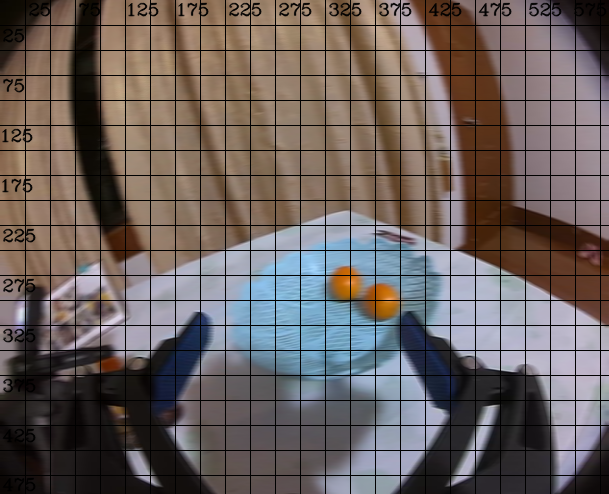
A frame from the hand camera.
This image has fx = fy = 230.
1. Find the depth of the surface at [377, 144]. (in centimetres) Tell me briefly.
Maybe 75.0 cm.
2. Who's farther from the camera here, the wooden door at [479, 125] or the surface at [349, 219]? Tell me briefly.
Probably the wooden door at [479, 125].
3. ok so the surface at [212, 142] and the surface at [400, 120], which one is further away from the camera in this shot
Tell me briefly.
The surface at [400, 120], I'd say.
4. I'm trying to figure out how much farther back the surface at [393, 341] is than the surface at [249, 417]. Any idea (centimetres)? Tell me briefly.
Around 3.0 cm deeper.
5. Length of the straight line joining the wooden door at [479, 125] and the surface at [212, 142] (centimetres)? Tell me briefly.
Roughly 165.2 cm in a straight line.
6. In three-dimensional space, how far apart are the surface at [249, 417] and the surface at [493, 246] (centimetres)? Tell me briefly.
Somewhere around 199.2 cm.
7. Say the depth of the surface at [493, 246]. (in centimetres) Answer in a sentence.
That's 139.4 cm.
